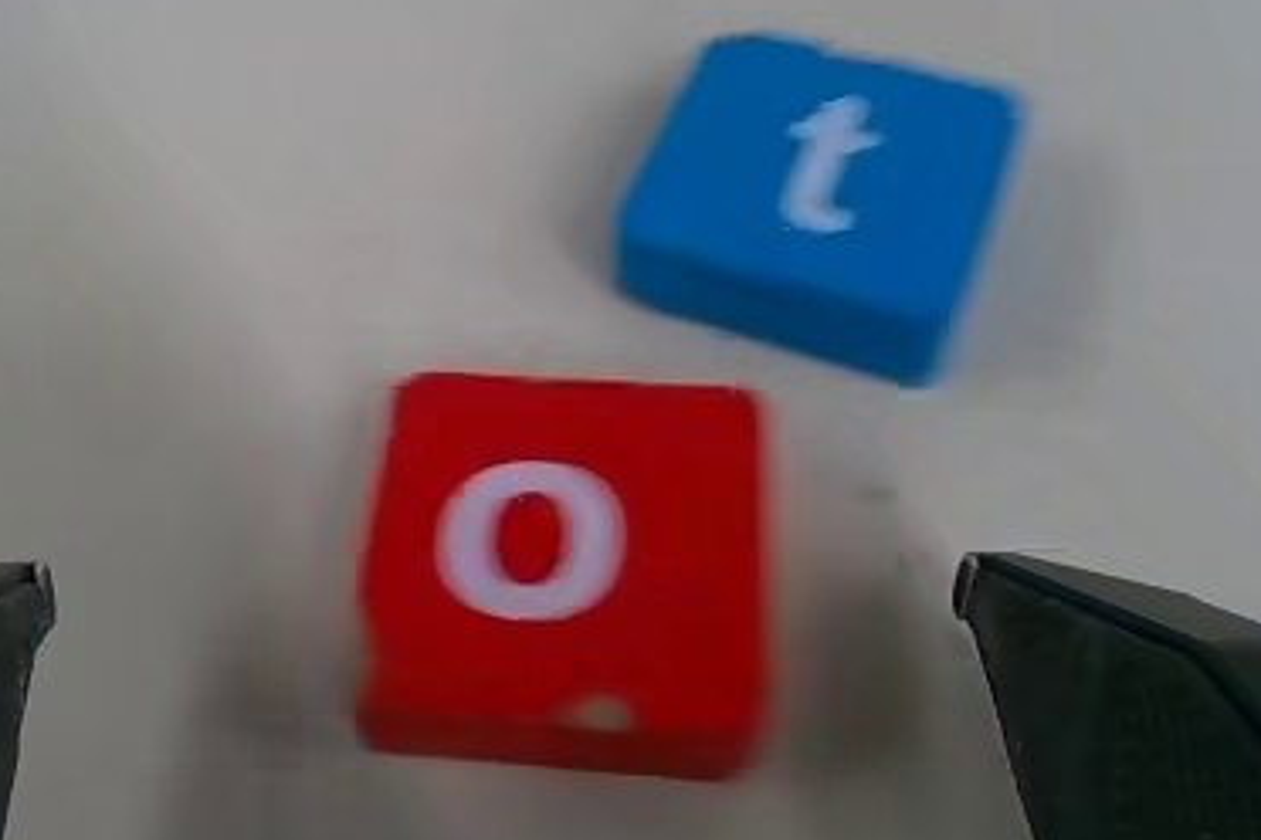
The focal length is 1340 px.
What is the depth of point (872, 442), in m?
0.123
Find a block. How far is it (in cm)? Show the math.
Pixel: (564, 567)
Endpoints: (360, 564), (763, 585)
Apparent size = √((763 − 360)² + (585 − 564)²) = 404 px
Real size ≈ 3.2 cm
Distance from the camera = focal length × real size ÷ apparent size = 1340 × 3.2 ÷ 404 = 10.6 cm
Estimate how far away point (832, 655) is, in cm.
11.3
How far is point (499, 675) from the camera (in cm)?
10.3
